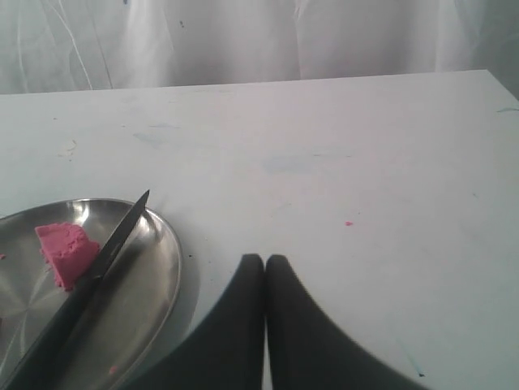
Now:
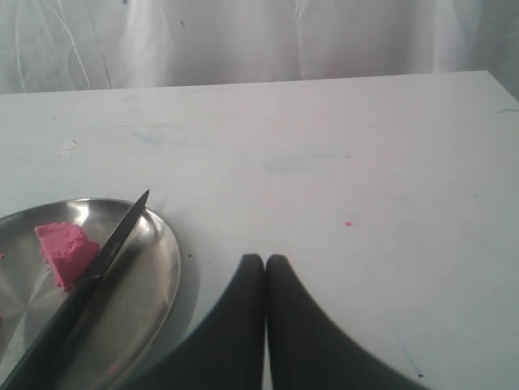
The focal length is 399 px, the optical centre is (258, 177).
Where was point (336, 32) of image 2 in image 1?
[336, 32]
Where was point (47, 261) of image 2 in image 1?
[47, 261]
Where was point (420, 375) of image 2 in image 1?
[421, 375]
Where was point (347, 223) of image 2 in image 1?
[347, 223]
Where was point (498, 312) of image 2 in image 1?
[498, 312]
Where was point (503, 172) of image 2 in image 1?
[504, 172]
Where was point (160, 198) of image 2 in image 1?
[160, 198]
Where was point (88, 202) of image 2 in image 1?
[89, 202]
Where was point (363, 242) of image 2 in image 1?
[363, 242]
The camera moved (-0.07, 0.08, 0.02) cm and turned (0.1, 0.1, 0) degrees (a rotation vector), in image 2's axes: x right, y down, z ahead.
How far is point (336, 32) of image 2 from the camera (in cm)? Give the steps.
Same point in image 1: (336, 32)
Lens distortion: small
Corrected for the turn = (336, 32) rotated by (-0.1, -0.1, 0) degrees = (335, 33)
Parallax in x = 335 − 336 = -1 px, too small to triangulate
Depth ≈ 70.5 cm
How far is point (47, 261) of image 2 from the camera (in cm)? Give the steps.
Same point in image 1: (47, 261)
Lens distortion: small
Corrected for the turn = (47, 261) rotated by (-0.1, -0.1, 0) degrees = (46, 262)
Parallax in x = 46 − 47 = -1 px, too small to triangulate
Depth ≈ 36.0 cm
